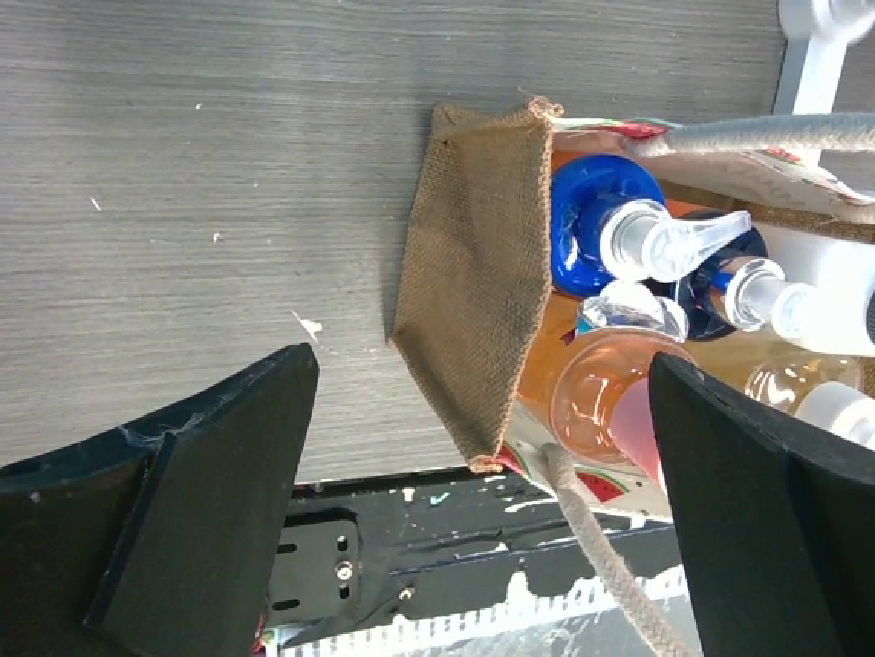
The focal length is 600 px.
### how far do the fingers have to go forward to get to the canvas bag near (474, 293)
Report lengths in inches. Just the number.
3.3

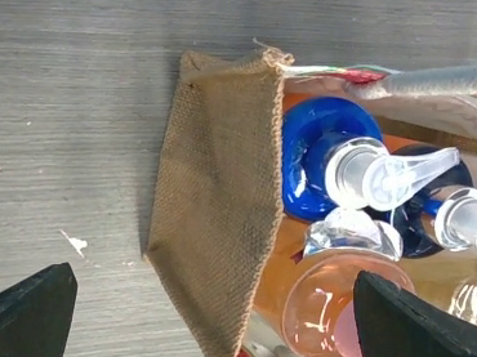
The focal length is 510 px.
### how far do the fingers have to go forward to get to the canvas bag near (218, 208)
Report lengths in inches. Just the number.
3.3

